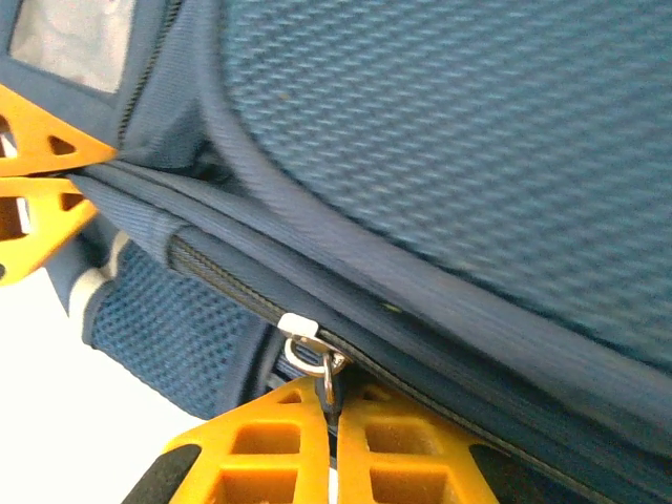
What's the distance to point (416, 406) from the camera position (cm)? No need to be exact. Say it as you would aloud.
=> Eight centimetres.
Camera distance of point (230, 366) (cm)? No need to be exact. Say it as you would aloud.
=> Twelve centimetres.
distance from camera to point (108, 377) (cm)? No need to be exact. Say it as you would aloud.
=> Twenty centimetres.
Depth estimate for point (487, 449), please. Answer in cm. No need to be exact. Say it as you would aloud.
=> Six centimetres.
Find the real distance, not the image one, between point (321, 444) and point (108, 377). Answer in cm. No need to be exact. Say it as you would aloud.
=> Eighteen centimetres.
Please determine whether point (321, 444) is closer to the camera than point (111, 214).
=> Yes.
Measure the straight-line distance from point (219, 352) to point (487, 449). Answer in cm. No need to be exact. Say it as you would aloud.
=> Eight centimetres.
